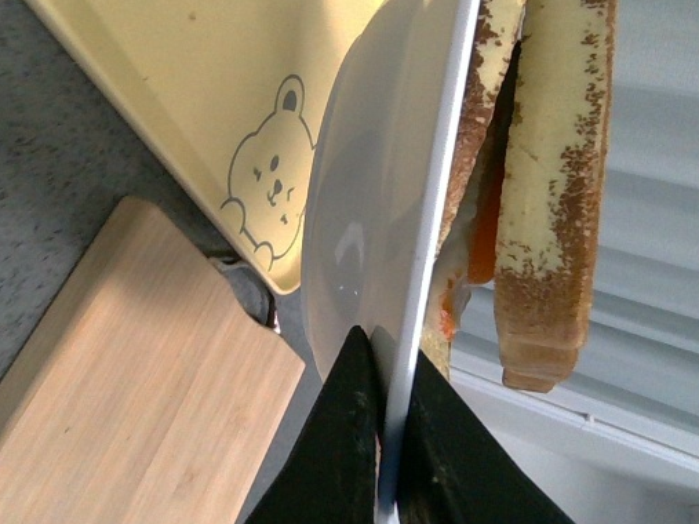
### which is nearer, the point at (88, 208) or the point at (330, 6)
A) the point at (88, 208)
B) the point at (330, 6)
A

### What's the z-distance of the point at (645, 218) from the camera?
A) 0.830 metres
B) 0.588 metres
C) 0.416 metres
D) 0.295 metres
B

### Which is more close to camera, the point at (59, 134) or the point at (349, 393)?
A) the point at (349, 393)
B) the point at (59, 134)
A

